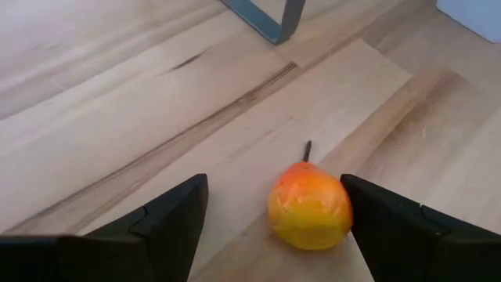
The small orange-red fruit near x=310, y=205 — how wide is it in reality? No need to be exact.
Answer: 0.03 m
distance from camera to the small orange-red fruit near x=310, y=205? No need to be exact.
Answer: 0.09 m
